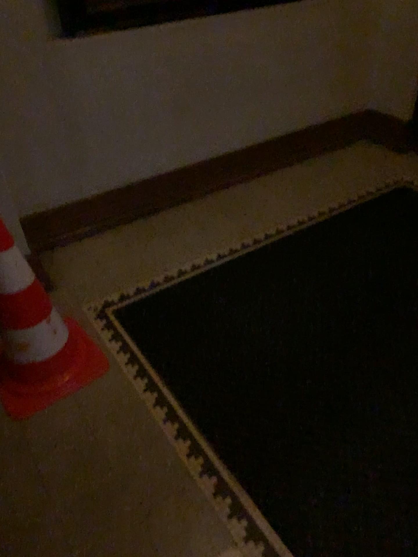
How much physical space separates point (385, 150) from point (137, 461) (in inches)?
109

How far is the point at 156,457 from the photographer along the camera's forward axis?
153 cm

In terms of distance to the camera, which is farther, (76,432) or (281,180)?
(281,180)

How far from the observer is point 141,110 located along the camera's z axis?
242cm

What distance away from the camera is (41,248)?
2.43m

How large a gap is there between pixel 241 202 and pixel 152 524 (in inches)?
75.3

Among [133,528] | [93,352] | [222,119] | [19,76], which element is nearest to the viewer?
[133,528]

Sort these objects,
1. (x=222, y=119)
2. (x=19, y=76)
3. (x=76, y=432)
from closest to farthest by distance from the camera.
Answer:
1. (x=76, y=432)
2. (x=19, y=76)
3. (x=222, y=119)

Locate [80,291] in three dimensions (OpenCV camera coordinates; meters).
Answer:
(-0.61, 0.09, 2.20)

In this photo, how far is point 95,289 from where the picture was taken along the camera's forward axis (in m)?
2.21

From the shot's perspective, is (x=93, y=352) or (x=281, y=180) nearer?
(x=93, y=352)

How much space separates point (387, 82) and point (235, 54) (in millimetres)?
1237

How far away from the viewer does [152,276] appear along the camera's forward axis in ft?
7.50

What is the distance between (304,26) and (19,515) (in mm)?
2813

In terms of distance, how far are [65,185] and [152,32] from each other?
867 mm

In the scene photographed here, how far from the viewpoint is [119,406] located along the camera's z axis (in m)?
1.69

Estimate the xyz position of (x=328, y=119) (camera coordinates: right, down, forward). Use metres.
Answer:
(0.85, -1.08, 3.24)

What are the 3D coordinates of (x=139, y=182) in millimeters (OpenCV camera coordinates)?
(-394, -514, 2637)

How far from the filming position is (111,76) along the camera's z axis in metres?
2.24

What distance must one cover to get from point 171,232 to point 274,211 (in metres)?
0.63

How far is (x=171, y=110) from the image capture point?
2523 mm

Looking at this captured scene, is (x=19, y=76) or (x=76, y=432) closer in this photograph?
(x=76, y=432)

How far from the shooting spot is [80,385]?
1.77 meters
